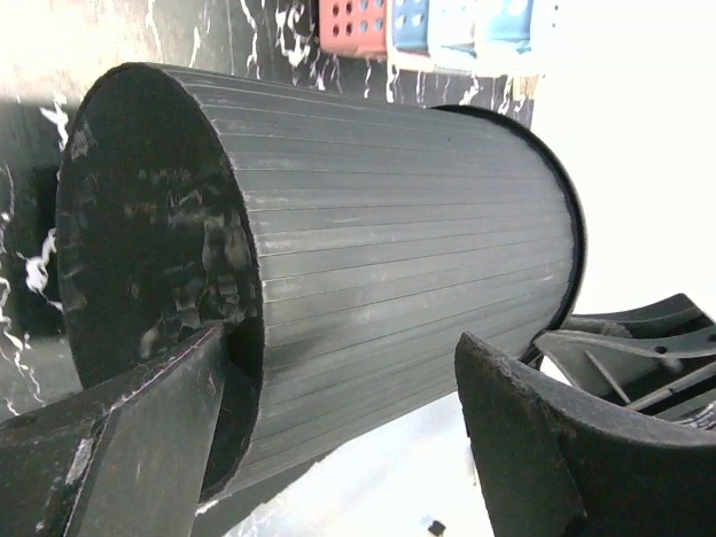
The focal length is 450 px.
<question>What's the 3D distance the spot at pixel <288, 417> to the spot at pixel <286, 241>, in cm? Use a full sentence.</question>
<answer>The spot at pixel <288, 417> and the spot at pixel <286, 241> are 5.9 cm apart.</answer>
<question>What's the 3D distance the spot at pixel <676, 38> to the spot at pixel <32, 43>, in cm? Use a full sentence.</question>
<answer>The spot at pixel <676, 38> and the spot at pixel <32, 43> are 78.5 cm apart.</answer>
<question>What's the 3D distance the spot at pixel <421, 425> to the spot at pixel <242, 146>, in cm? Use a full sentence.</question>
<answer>The spot at pixel <421, 425> and the spot at pixel <242, 146> are 67.4 cm apart.</answer>
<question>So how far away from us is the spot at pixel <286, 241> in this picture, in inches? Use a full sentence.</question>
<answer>Seen from the camera, the spot at pixel <286, 241> lies at a depth of 5.1 in.</answer>
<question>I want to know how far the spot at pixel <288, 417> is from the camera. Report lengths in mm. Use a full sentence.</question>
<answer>The camera is separated from the spot at pixel <288, 417> by 146 mm.</answer>
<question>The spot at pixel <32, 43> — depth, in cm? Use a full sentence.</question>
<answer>The distance from the camera to the spot at pixel <32, 43> is 24.1 cm.</answer>
